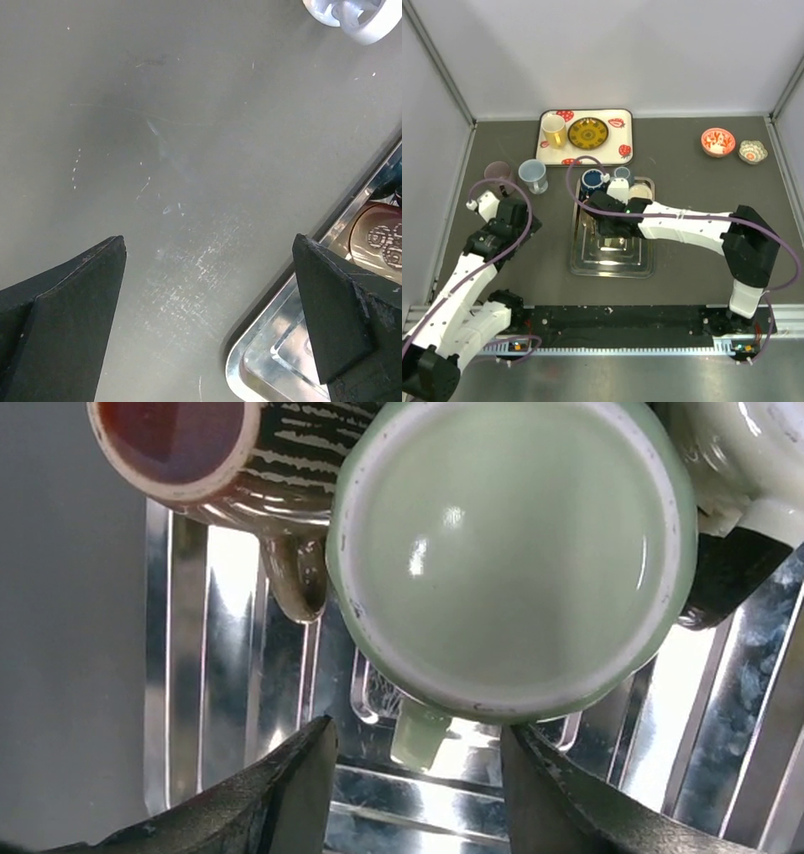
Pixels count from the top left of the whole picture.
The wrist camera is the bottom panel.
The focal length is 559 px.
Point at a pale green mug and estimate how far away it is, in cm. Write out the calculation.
Position in the image: (511, 556)
Opposite edges: (325, 554), (695, 524)
Size in the image = √((695 - 325)² + (554 - 524)²) = 371 px
Real size ≈ 7.7 cm
Depth = focal length · real size / size in the image = 559 · 7.7 / 371 = 11.6 cm
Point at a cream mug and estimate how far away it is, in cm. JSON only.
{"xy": [794, 406], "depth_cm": 10.3}
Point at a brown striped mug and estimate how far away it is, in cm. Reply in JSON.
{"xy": [226, 421], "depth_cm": 11.9}
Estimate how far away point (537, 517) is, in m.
0.11
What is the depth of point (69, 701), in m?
0.25
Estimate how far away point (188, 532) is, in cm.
21.3
